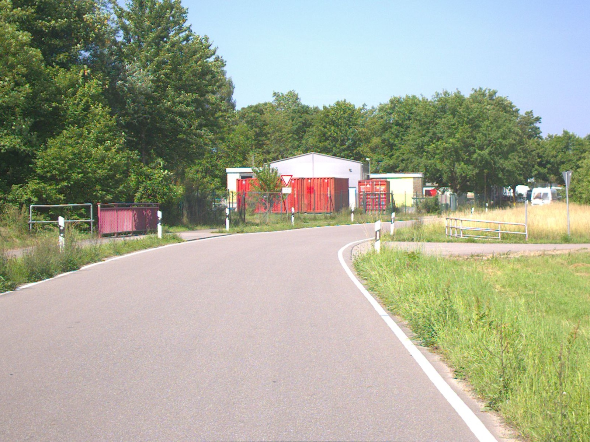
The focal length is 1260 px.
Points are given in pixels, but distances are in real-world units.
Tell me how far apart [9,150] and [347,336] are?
3538 cm

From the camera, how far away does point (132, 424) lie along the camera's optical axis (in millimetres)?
8405

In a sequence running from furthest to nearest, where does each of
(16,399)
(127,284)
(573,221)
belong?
(573,221) → (127,284) → (16,399)

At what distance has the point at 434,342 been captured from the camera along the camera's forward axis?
1294 cm

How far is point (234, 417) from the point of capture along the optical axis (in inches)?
341

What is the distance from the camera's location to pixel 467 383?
414 inches

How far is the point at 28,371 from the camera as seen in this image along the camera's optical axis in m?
11.0

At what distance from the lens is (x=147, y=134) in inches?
2435

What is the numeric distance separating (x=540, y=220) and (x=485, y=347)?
45.6 meters

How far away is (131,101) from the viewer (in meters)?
59.1

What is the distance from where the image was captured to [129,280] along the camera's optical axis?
915 inches

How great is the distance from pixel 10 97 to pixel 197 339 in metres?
34.4

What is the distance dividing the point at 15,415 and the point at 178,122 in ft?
173

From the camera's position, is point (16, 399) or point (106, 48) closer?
point (16, 399)

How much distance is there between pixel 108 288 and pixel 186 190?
37.6 metres

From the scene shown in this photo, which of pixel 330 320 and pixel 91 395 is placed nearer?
pixel 91 395

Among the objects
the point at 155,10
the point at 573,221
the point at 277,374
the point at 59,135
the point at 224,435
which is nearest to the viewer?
the point at 224,435

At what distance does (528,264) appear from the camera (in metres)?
31.7

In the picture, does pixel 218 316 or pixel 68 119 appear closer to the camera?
pixel 218 316

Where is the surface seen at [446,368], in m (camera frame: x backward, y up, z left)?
(-11.38, -1.33, -1.36)

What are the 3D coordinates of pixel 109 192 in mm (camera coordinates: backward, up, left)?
(-47345, 1046, 6945)

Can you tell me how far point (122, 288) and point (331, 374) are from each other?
10681 mm

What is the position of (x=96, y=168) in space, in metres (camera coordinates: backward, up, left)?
(-47.01, 1.95, 7.38)
